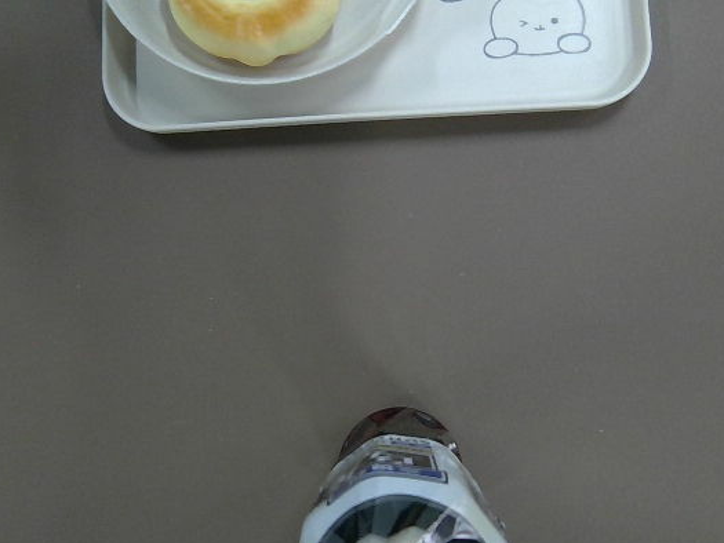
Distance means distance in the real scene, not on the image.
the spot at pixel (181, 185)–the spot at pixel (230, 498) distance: 0.18m
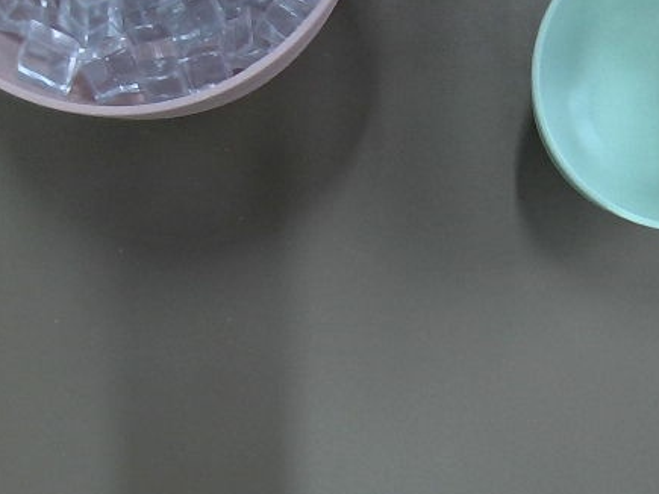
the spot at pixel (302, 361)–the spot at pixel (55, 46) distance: 0.18m
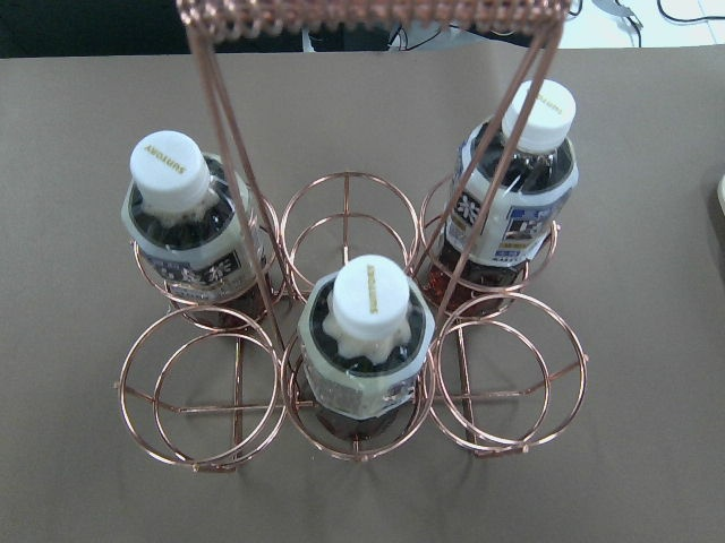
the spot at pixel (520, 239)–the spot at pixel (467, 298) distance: 0.08m
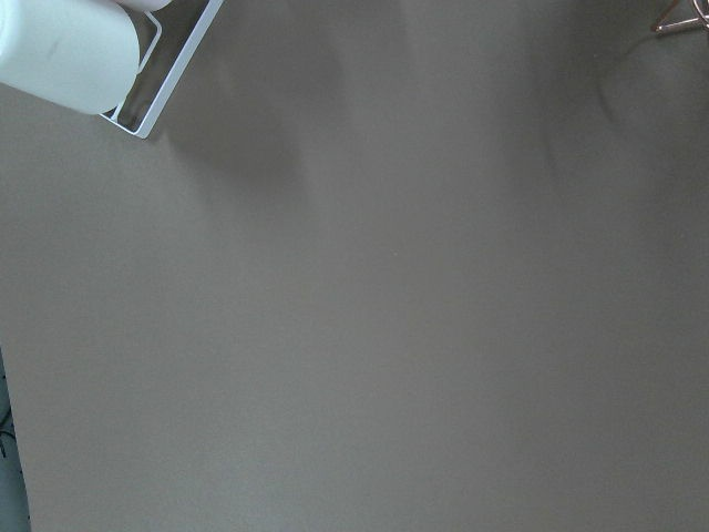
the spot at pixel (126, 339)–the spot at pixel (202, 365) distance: 0.07m
